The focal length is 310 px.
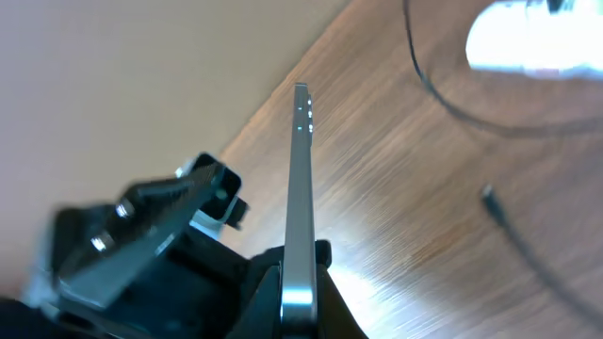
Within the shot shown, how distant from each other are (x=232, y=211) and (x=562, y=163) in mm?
312

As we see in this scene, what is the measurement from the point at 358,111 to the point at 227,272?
1.074 ft

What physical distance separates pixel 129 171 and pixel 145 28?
283mm

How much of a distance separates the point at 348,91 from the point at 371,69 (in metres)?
0.047

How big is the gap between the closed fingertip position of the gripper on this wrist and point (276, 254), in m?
0.103

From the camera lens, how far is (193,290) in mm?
177

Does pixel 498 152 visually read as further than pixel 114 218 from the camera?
Yes

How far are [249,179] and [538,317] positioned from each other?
454mm

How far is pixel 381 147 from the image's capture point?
41.8 cm

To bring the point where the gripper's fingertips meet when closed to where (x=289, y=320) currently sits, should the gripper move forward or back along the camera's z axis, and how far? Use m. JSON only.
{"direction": "back", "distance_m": 0.026}

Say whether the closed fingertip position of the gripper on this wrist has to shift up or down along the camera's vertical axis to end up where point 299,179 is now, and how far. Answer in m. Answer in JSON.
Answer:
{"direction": "up", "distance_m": 0.031}

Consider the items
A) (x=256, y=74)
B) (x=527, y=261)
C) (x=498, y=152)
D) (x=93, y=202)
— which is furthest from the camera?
(x=93, y=202)

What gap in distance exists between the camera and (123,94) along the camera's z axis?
467mm

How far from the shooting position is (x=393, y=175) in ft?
1.310

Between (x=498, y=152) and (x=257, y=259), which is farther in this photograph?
(x=498, y=152)

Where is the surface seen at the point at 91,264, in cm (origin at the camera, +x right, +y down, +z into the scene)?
(-9.0, 4.1, 13.1)

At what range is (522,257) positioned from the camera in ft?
0.971

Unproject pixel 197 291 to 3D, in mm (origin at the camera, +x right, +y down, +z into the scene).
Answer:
(-60, 72, 179)

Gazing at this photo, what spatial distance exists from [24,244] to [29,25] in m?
0.465

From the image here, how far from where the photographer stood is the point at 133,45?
16.60 inches

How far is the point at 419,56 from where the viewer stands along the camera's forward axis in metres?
0.408

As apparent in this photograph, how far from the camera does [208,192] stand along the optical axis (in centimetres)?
13.5

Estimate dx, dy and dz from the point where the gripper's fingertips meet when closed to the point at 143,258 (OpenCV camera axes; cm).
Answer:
(-6.8, 0.5, 3.9)

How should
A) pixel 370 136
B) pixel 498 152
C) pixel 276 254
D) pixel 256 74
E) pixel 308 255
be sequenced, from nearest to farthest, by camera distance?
pixel 308 255, pixel 276 254, pixel 498 152, pixel 370 136, pixel 256 74

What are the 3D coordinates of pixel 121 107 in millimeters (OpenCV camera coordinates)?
(-280, -96, 480)

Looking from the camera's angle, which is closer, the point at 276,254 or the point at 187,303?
the point at 187,303

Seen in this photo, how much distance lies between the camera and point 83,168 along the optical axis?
53.2 cm
